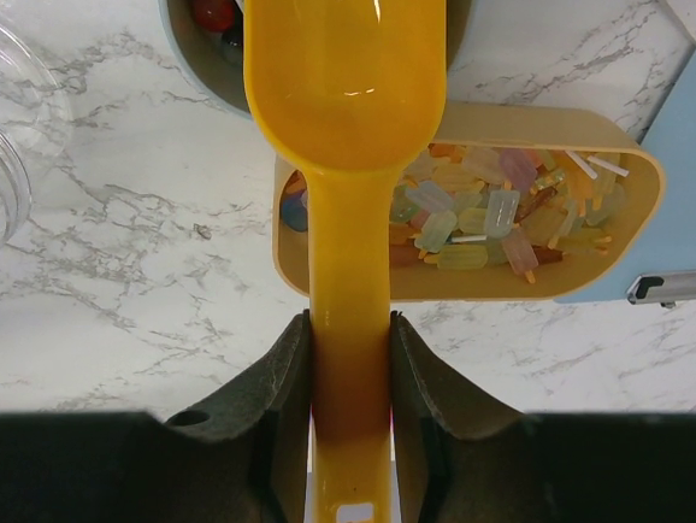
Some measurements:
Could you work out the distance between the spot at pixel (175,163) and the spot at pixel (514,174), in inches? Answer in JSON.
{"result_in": 6.7}
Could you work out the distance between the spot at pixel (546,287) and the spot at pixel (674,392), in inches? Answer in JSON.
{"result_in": 13.5}
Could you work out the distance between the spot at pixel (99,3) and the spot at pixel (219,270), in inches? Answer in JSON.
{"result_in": 5.9}
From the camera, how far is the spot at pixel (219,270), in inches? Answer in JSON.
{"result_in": 11.3}
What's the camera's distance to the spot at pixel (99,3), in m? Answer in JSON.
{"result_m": 0.179}
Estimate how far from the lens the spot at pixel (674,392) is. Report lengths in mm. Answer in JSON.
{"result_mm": 491}
